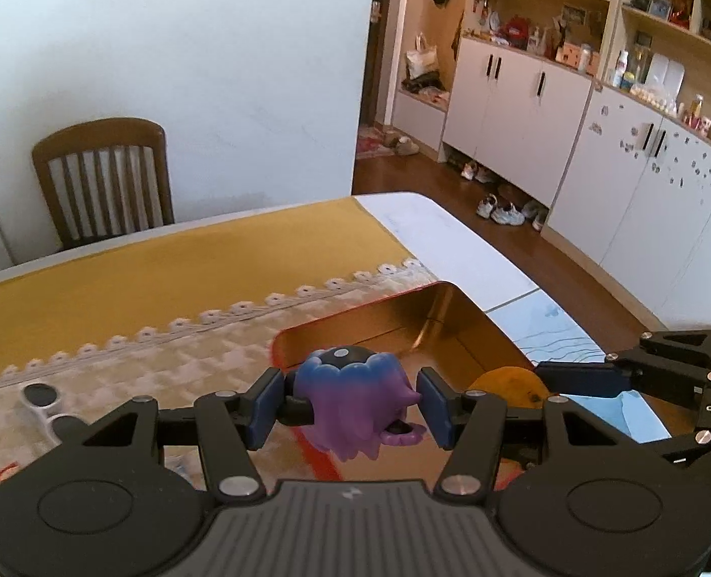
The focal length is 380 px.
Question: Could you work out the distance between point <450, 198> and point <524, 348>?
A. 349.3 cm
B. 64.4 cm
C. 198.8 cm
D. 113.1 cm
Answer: C

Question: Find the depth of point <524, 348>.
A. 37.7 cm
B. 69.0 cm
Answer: A

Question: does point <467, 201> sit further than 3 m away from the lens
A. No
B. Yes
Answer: A

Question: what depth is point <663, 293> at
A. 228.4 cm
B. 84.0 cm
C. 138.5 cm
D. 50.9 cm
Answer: C

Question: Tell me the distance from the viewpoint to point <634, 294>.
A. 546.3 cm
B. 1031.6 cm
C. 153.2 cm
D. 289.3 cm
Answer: C

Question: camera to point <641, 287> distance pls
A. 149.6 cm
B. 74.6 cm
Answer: A

